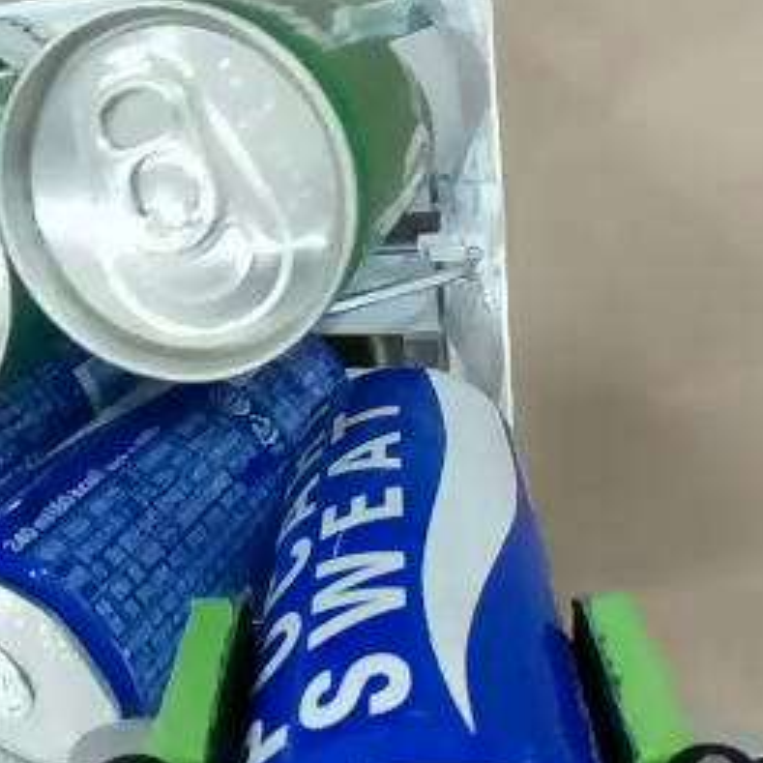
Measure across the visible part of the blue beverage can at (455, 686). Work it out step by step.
Physical span ~ 4.2 cm
Edge pixels: (253, 686), (578, 686)
Apparent span = 578 - 253 = 325 px
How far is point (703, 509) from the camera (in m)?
0.293
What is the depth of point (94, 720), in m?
0.170
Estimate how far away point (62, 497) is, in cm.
18.1
